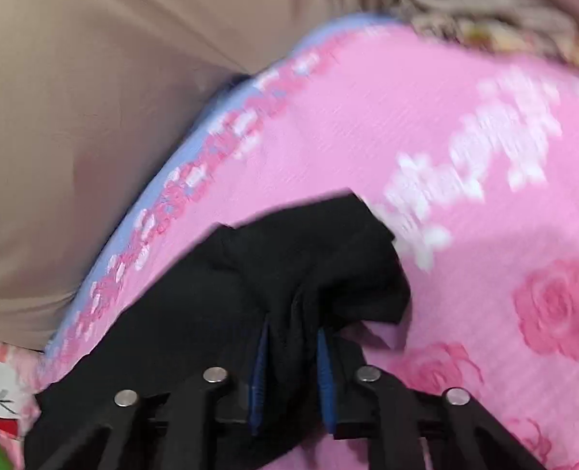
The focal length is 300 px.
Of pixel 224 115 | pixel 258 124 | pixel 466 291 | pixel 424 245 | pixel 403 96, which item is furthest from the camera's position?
pixel 224 115

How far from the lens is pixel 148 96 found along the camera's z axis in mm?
367

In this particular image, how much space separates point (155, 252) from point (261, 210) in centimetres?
18.5

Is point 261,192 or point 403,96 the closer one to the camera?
point 403,96

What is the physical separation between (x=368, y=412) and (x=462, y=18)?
363 mm

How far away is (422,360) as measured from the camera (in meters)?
0.11

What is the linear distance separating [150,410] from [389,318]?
9.7 centimetres

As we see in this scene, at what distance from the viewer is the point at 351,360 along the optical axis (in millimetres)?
85

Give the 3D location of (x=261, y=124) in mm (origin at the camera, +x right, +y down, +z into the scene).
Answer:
(-33, -130, 331)

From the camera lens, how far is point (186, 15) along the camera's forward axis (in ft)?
0.95

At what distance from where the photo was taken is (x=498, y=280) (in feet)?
0.34

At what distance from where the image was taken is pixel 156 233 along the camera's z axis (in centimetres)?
37.5

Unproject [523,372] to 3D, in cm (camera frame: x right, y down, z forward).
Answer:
(8.9, 5.2, 7.8)

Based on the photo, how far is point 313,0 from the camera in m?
0.32

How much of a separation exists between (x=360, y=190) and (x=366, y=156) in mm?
29

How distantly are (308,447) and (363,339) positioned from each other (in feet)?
0.19

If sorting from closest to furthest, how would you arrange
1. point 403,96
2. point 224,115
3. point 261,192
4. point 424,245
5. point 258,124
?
1. point 424,245
2. point 403,96
3. point 261,192
4. point 258,124
5. point 224,115

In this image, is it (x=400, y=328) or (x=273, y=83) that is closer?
(x=400, y=328)

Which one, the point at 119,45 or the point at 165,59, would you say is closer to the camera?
the point at 119,45

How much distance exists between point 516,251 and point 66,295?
789mm

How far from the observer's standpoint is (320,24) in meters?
0.35

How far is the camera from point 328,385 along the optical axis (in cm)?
7.6

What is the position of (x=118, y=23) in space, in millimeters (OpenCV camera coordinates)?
(-225, -280, 267)
